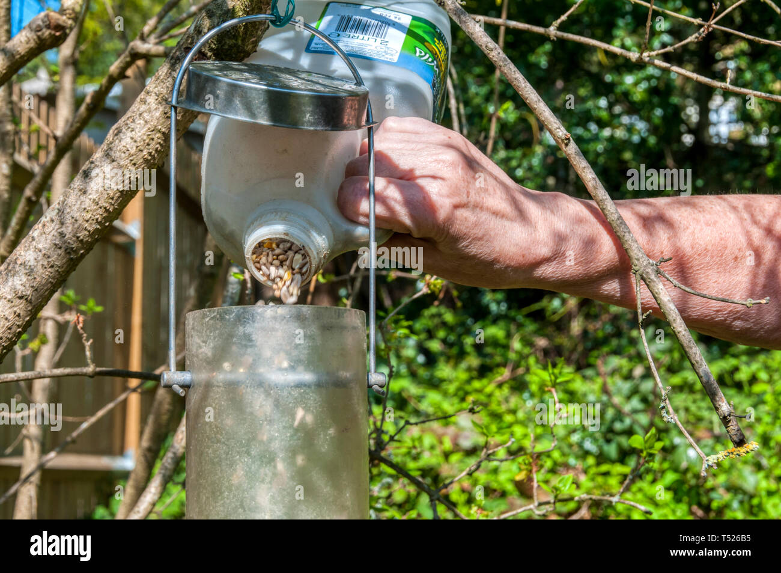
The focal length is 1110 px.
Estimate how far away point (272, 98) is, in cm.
52.9
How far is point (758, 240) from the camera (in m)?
0.74
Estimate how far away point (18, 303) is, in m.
0.64
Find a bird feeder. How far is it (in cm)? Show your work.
Location: (275, 350)
Endpoints: (263, 14), (279, 514)
Size in pixels = sqrt((279 - 263)**2 + (514 - 14)**2) = 500 px
Actual size ~ 24.2 cm
Depth = focal length * actual size / size in pixels = 1110 * 24.2 / 500 = 53.7 cm
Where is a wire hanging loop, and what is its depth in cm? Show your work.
Location: (182, 69)
Endpoints: (182, 394), (273, 0)
Size in pixels = sqrt((273 - 182)**2 + (394 - 0)**2) = 404 px
Actual size ~ 20.4 cm
Depth = focal length * actual size / size in pixels = 1110 * 20.4 / 404 = 56.0 cm
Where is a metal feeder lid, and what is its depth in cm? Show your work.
Location: (275, 95)
Endpoints: (187, 85), (366, 108)
Size in pixels = sqrt((366 - 187)**2 + (108 - 85)**2) = 180 px
Actual size ~ 8.7 cm
Depth = focal length * actual size / size in pixels = 1110 * 8.7 / 180 = 53.6 cm
